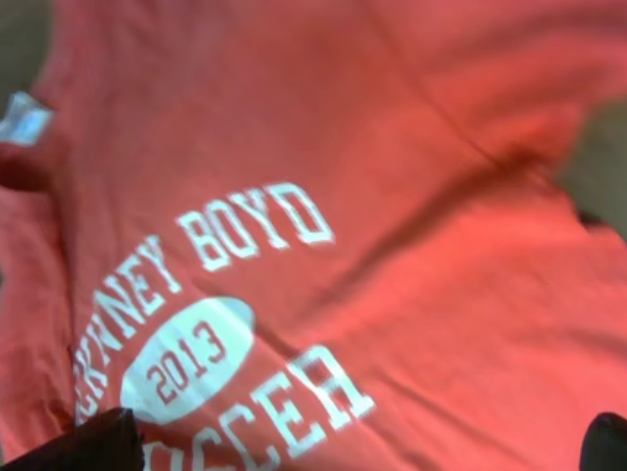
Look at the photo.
Q1. distance left right from fingers to the T-shirt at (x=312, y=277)? Round it.
A1. 3 centimetres to the left

Q2. i need the depth for the T-shirt
Round it.
A2. about 28 centimetres

